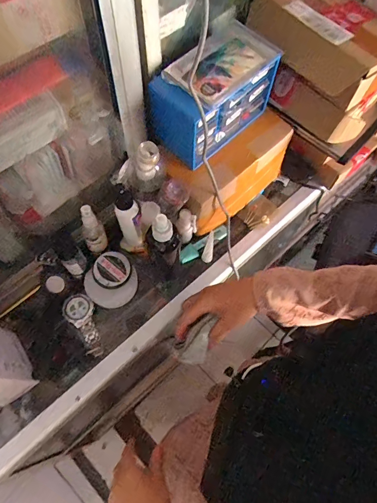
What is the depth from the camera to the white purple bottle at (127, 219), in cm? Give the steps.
Edge pixels: (121, 191), (139, 248)
Physical size across the view ≈ 9.6 cm
Apparent size = √((139 - 121)² + (248 - 191)²) = 60 px
Focal length ≈ 350 px
Distance from the camera = focal length × physical size / apparent size = 350 × 9.6 / 60 = 56.0 cm
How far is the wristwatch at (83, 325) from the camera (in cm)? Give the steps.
Edge pixels: (68, 297), (103, 352)
Physical size across the view ≈ 10.2 cm
Apparent size = √((103 - 68)² + (352 - 297)²) = 65 px
Distance from the camera = focal length × physical size / apparent size = 350 × 10.2 / 65 = 54.9 cm
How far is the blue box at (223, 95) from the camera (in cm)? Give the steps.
Edge pixels: (159, 143), (276, 47)
Physical size across the view ≈ 20.8 cm
Apparent size = √((276 - 159)² + (143 - 47)²) = 151 px
Distance from the camera = focal length × physical size / apparent size = 350 × 20.8 / 151 = 48.2 cm
